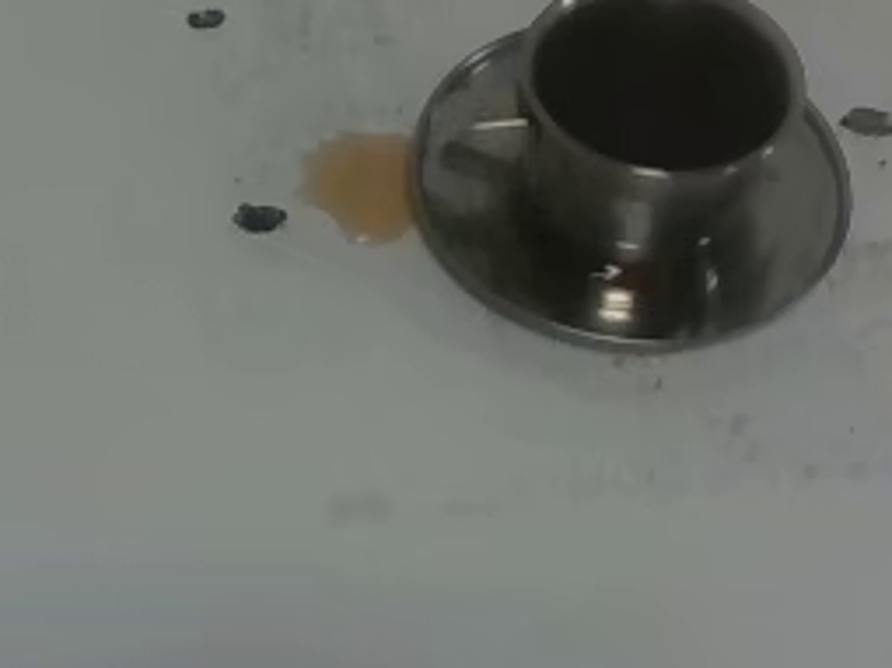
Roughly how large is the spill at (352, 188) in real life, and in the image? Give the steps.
Physical size ≈ 2.2 cm
Edges: (306, 188), (407, 188)
Size in pixels = 407 - 306 = 101 px
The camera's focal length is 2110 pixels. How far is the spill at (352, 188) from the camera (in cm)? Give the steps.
Distance = focal length · physical size / size in pixels = 2110 · 2.2 / 101 = 46.0 cm
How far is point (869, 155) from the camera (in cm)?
47.1
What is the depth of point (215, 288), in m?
0.444
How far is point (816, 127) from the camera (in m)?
0.469
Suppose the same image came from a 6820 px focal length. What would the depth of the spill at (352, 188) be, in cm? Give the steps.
Distance = focal length · physical size / size in pixels = 6820 · 2.2 / 101 = 148.6 cm
